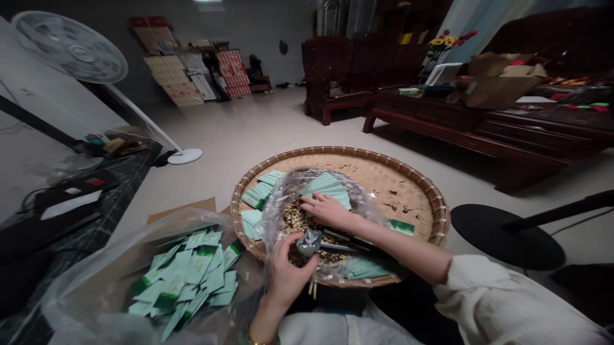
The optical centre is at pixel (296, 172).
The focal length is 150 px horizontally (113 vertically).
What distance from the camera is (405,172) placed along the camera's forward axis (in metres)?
0.585

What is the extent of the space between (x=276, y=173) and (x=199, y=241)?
17.86 inches

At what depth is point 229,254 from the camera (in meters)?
0.463

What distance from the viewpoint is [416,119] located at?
120.3cm

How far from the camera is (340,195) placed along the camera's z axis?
0.435m

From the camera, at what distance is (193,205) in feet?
2.197

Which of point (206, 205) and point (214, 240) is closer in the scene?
point (214, 240)

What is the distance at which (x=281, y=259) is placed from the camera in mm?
264

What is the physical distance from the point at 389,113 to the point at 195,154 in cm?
207.2

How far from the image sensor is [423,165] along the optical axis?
5.333 ft

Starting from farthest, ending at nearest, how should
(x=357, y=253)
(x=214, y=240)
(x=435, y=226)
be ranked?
(x=214, y=240)
(x=435, y=226)
(x=357, y=253)

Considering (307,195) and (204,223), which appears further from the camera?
(204,223)

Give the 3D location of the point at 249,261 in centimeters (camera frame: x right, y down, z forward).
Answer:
(-13.5, 34.1, 43.1)

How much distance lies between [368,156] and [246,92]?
192.58 inches

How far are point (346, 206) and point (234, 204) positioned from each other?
366mm

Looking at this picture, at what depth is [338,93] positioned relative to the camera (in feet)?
5.882

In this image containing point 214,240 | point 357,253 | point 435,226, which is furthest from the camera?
point 214,240

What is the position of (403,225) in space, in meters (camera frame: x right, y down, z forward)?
(0.315, 0.208, 0.440)

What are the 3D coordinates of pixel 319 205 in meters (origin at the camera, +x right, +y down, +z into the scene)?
(0.058, 0.110, 0.376)

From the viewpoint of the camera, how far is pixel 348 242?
370 millimetres

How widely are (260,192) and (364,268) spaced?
1.366ft

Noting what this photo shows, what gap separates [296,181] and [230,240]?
365mm
